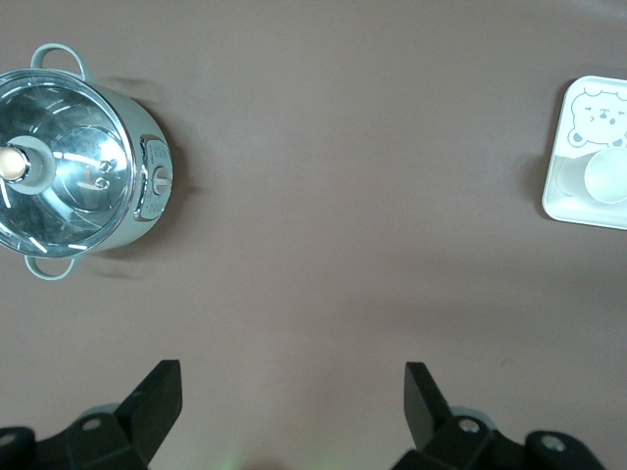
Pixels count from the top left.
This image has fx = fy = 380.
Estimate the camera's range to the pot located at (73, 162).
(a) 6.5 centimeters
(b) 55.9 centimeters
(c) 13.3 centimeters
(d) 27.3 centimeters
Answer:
(b) 55.9 centimeters
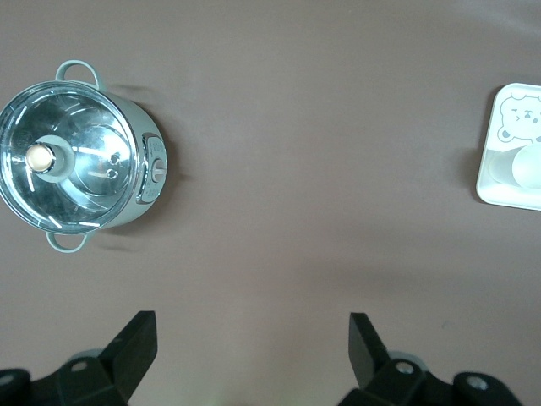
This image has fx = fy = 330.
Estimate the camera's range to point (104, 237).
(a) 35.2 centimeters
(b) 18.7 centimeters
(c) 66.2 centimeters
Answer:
(c) 66.2 centimeters
